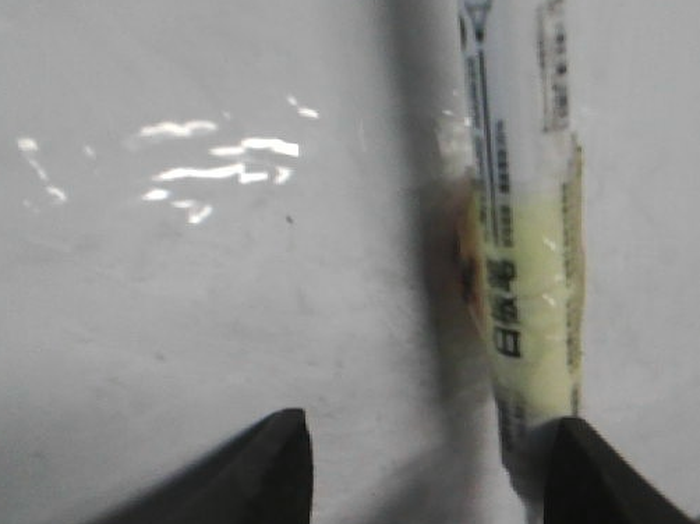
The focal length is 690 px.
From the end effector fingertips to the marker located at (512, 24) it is 7 centimeters.
